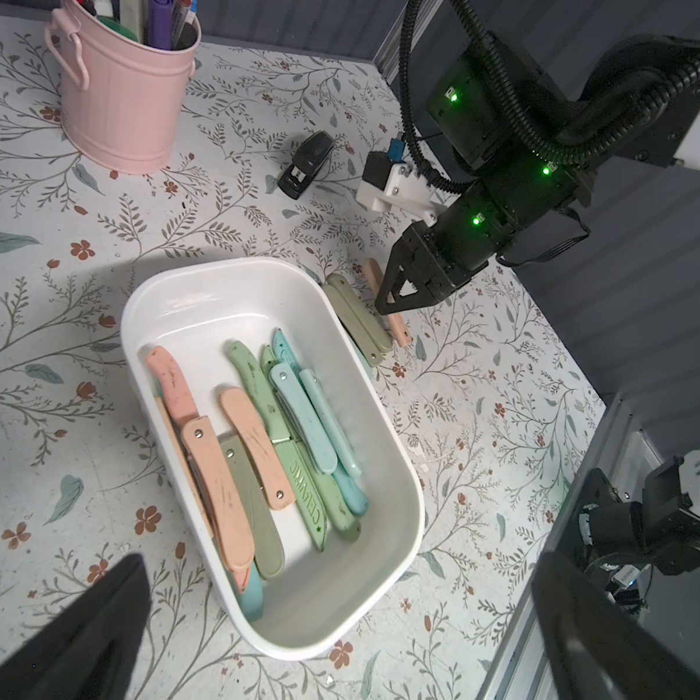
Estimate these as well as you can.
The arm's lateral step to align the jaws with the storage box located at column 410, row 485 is 5.7cm right.
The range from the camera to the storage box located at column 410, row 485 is 31.0cm.
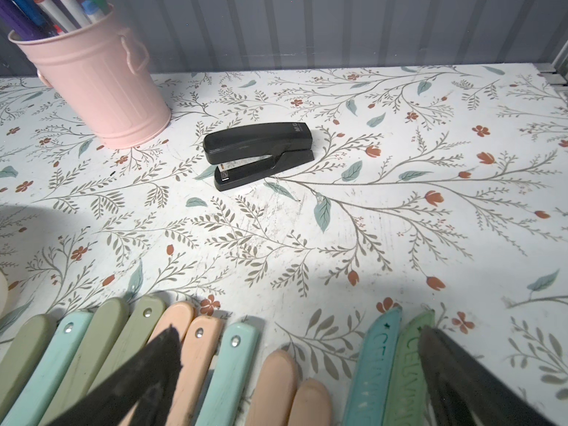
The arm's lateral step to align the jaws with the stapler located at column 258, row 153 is 4.5cm left.
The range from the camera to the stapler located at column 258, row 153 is 23.4cm.
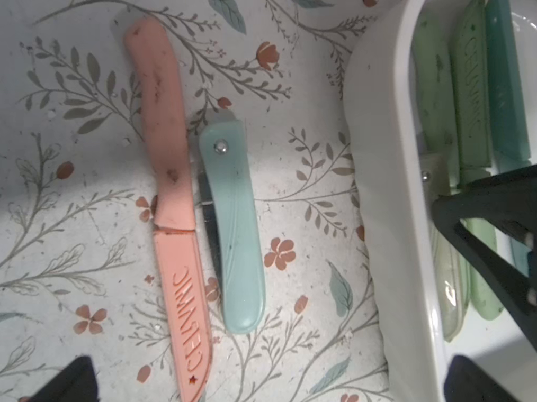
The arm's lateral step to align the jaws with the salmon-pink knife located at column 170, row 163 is 4.3cm left.
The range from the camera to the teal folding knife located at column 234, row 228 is 16.6cm.
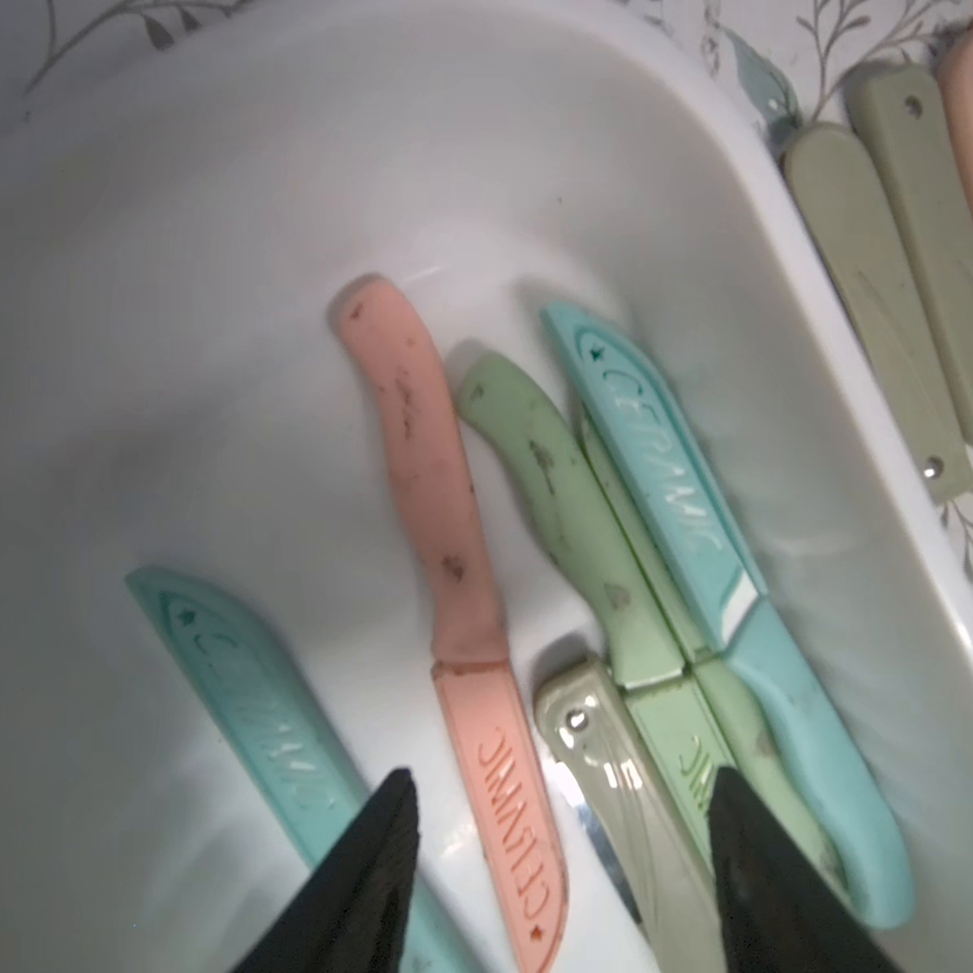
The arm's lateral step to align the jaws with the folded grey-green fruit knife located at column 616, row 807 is 1.5cm right.
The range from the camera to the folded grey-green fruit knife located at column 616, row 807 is 14.1cm.
